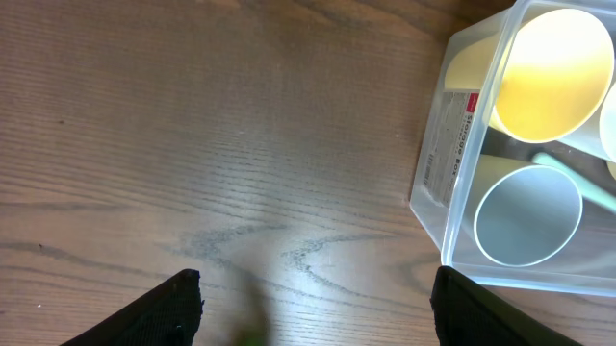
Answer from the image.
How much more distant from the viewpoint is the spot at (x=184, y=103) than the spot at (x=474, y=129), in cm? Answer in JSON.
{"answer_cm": 7.7}
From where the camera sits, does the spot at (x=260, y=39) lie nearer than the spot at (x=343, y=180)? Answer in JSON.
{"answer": true}
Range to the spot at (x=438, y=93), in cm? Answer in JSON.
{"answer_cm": 26.5}
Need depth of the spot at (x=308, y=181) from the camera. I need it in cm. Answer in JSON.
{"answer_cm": 28.8}
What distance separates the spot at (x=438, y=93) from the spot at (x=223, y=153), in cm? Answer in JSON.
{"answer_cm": 19.2}
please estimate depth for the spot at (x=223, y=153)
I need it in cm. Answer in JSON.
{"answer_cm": 27.5}
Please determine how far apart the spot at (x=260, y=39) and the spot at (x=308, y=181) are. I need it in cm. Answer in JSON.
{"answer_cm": 12.7}
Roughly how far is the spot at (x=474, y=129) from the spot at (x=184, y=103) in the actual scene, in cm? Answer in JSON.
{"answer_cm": 21.9}
